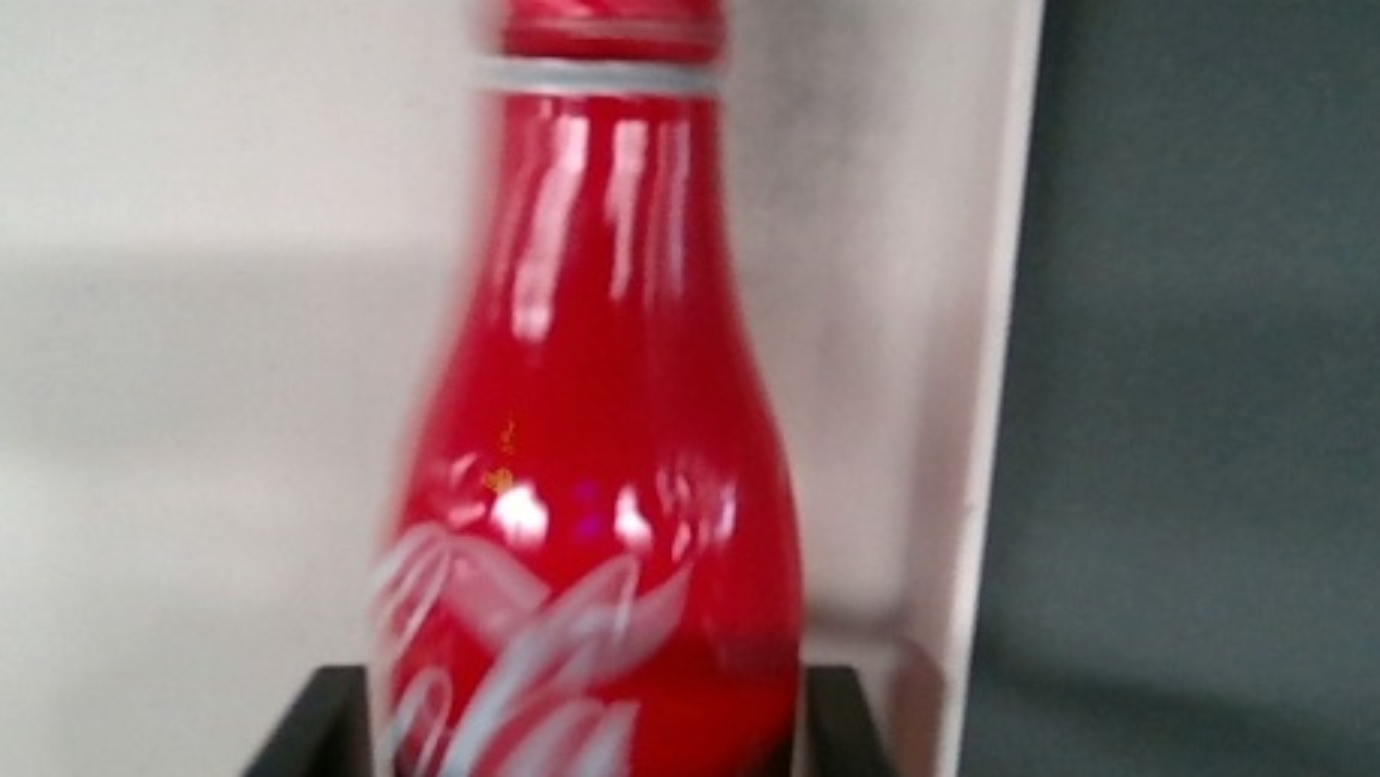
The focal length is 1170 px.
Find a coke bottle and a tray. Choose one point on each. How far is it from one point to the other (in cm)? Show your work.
Coke bottle: pixel (586, 594), depth: about 12.0 cm
Tray: pixel (61, 200), depth: about 19.2 cm
Offset in the image plane: about 10.3 cm
Depth offset = 19.2 - 12.0 = 7.2 cm
Straight-line distance = sqrt(offset in the image plane^2 + depth offset^2) = sqrt(10.3^2 + 7.2^2) = 12.6 cm
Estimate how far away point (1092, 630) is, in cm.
17.4
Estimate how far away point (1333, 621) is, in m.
0.169
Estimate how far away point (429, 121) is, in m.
0.181
